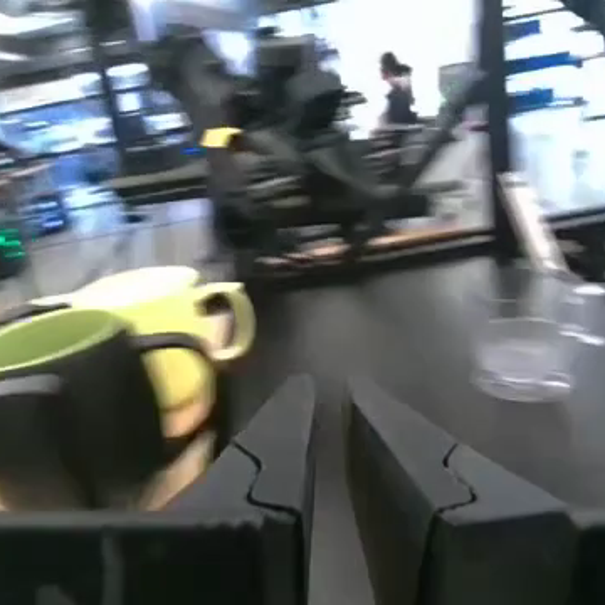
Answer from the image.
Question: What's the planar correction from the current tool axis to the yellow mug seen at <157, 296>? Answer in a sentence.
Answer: The in-plane displacement from the gripper axis to the yellow mug seen at <157, 296> amounts to 10 cm to the left and 7 cm down.

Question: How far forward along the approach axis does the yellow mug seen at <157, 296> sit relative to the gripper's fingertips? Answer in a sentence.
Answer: The along-axis distance from the fingertips to the yellow mug seen at <157, 296> works out to 27 cm.

